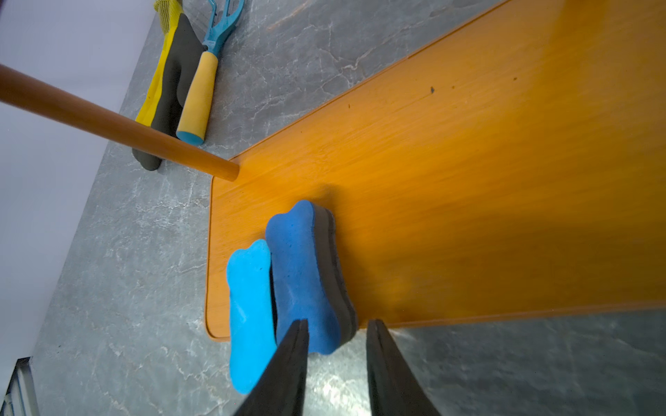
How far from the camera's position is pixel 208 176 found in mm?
240

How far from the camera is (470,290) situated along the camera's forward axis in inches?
4.06

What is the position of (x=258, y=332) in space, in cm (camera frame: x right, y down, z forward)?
(-4.0, 6.4, 12.3)

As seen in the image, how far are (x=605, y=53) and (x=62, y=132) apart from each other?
671 millimetres

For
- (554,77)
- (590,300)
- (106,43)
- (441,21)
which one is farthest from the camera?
(106,43)

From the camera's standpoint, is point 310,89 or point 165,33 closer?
point 310,89

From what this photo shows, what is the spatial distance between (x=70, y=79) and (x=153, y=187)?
31.6cm

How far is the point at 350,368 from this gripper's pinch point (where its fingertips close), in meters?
0.05

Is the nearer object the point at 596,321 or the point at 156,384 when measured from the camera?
the point at 596,321

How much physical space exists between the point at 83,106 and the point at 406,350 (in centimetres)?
19.9

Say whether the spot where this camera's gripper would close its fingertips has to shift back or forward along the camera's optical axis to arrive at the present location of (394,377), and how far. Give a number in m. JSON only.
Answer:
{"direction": "back", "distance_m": 0.029}

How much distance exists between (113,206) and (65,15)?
334 mm

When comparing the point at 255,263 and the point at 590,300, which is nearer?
the point at 590,300

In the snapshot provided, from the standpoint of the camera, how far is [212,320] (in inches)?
7.41

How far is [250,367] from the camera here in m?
0.12

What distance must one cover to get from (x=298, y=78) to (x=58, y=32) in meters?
0.51

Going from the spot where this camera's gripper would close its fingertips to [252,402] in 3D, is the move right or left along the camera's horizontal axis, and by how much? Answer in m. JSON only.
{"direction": "left", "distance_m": 0.022}

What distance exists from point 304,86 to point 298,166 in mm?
70

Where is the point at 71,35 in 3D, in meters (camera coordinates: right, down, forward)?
(-0.461, -0.271, 0.408)

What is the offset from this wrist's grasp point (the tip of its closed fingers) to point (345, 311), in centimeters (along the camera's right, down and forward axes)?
(0.5, -0.1, 1.9)

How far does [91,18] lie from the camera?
424 millimetres

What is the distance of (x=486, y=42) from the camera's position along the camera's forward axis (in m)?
0.13

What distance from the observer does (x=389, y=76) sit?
0.15 meters

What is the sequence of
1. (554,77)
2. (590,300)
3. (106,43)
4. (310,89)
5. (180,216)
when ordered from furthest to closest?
(106,43)
(180,216)
(310,89)
(554,77)
(590,300)

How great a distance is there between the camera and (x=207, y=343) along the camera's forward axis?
0.19 m

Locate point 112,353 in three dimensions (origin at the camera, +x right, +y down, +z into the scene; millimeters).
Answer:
(-246, 157, 259)

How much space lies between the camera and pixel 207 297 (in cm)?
19.8
